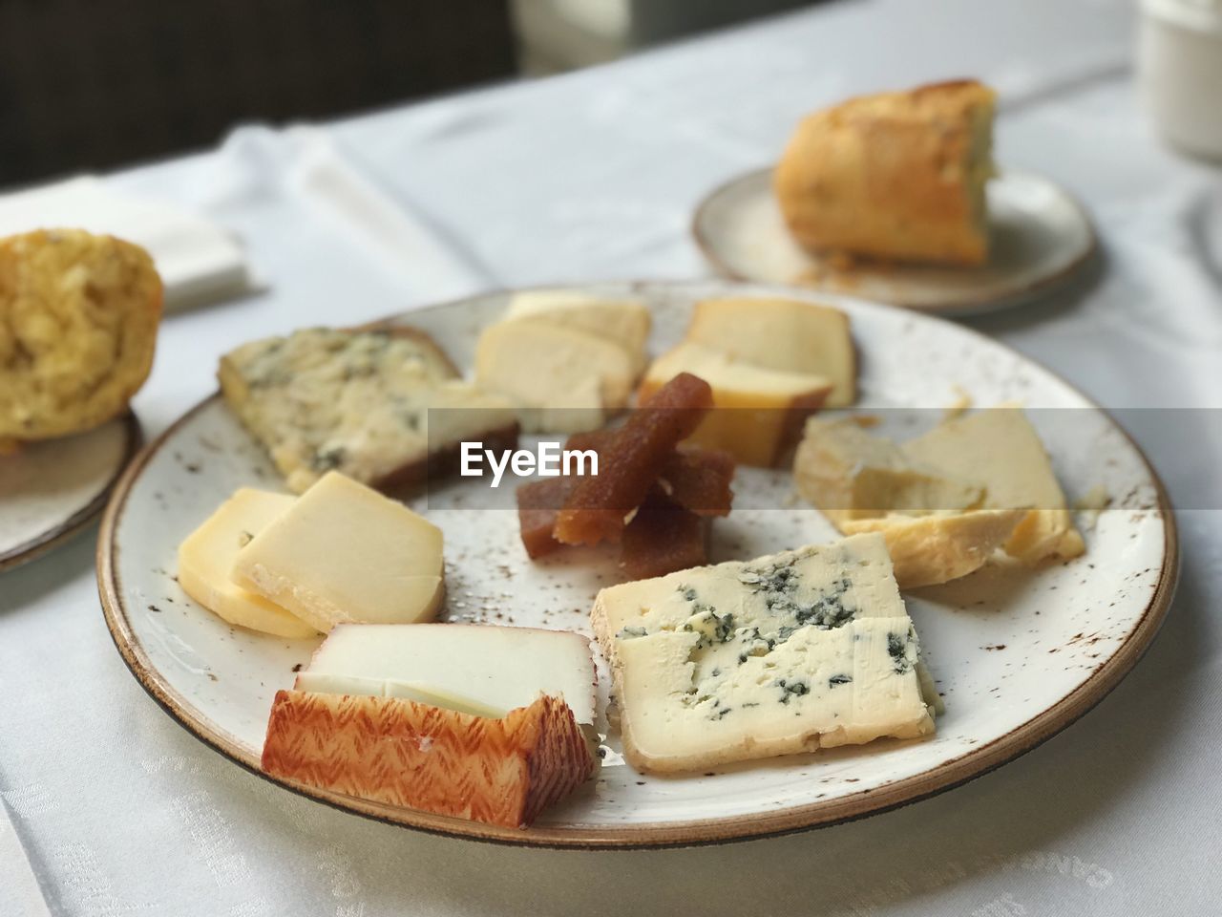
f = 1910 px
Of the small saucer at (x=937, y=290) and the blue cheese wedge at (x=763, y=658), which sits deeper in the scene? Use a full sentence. In this photo, of the small saucer at (x=937, y=290) and the blue cheese wedge at (x=763, y=658), the more distant one is the small saucer.
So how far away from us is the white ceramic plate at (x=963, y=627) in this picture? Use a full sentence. The estimated depth of the white ceramic plate at (x=963, y=627) from the camera is 0.500 metres.
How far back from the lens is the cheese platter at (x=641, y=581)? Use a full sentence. The distance from the camera to the cheese platter at (x=641, y=581) is 0.492 metres.
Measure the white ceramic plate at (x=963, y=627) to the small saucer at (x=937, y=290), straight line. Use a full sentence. The white ceramic plate at (x=963, y=627) and the small saucer at (x=937, y=290) sit about 0.204 metres from each other.
